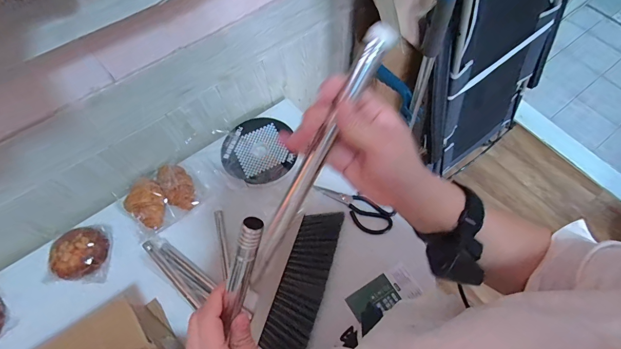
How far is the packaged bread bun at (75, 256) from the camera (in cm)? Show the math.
Endpoints: (48, 253), (109, 253)
True span ≈ 12.1 cm
Apparent span = 109 - 48 = 61 px
Focal length ≈ 330 px
Distance = focal length × true span / apparent span = 330 × 12.1 / 61 = 65.5 cm
